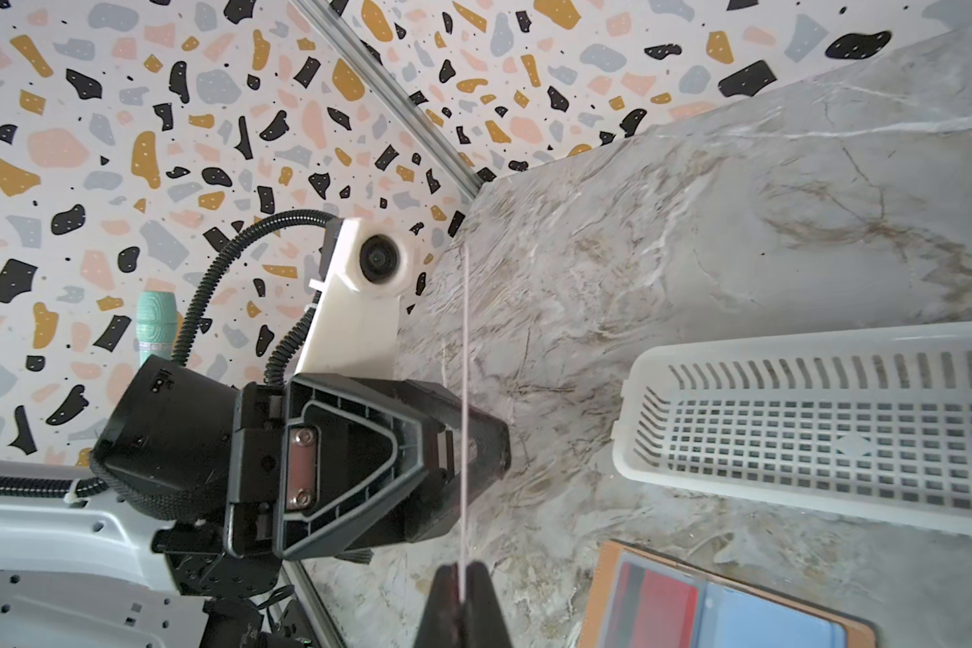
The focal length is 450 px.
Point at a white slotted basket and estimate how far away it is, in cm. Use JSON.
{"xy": [850, 423], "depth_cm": 28.2}
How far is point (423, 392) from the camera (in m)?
0.20
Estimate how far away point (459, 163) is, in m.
0.91
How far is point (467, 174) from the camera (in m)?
0.92
